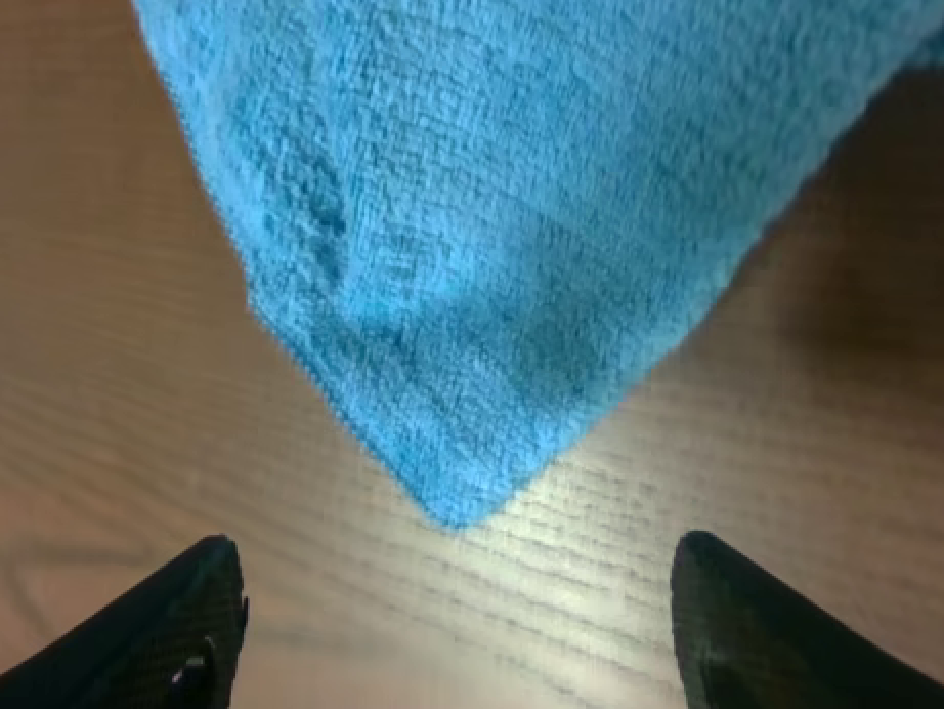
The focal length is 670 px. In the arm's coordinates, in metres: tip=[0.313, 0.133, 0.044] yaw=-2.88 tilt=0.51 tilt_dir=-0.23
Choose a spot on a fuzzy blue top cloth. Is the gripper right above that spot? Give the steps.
Fuzzy blue top cloth: pixel (506, 150)
Going straight down, the gripper lands at: (566, 453)
Offset right in the image ≈ -0.006 m
Offset up in the image ≈ 0.063 m
Image right, in the arm's axes = (cos(yaw), sin(yaw)) = (cos(-2.88), sin(-2.88)) = (-0.966, -0.259)
Image up, in the arm's axes = (-sin(yaw), cos(yaw)) = (0.259, -0.966)
Move = offset right × image right + offset up × image up = -0.006 × (-0.966, -0.259) + 0.063 × (0.259, -0.966) = (0.022, -0.059) m
New position = tip + move = (0.313, 0.133) + (0.022, -0.059) = (0.335, 0.074) m
Length of the move = √(0.022² + (-0.059)²) = 0.063 m
Lined up (within 0.02 m)? 0.063 ≥ 0.02, so no
